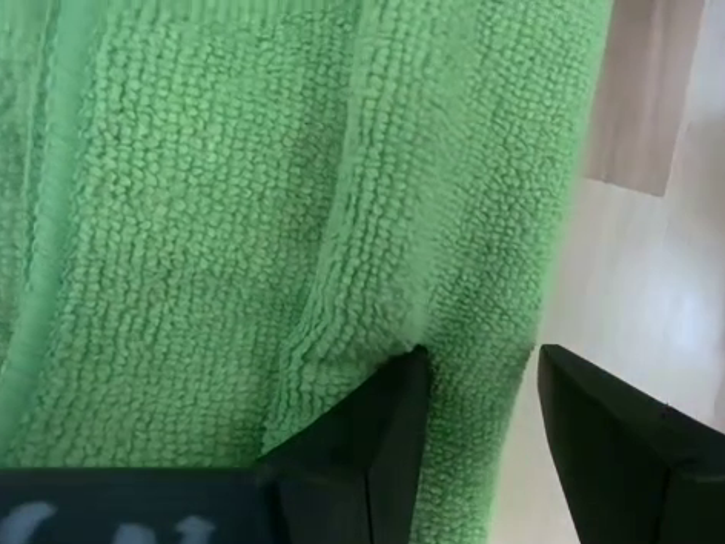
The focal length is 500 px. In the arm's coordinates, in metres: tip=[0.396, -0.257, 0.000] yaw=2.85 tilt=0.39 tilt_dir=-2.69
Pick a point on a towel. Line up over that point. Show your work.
Towel: pixel (472, 346)
Spot straight below the gripper: (477, 369)
Gap right in the image: about -0.001 m
Gap up in the image: about 0.005 m
Image right, in the arm's axes = (cos(yaw), sin(yaw)) = (cos(2.85), sin(2.85)) = (-0.958, 0.287)
Image up, in the arm's axes = (-sin(yaw), cos(yaw)) = (-0.287, -0.958)
Move = gap right * image right + gap up * image up = -0.001 * (-0.958, 0.287) + 0.005 * (-0.287, -0.958) = (0.000, -0.005) m
New position = tip + move = (0.396, -0.257) + (0.000, -0.005) = (0.396, -0.262) m
Distance to move = sqrt(0.000^2 + (-0.005)^2) = 0.005 m
Lined up already (within 0.02 m)? 0.005 < 0.02, so yes
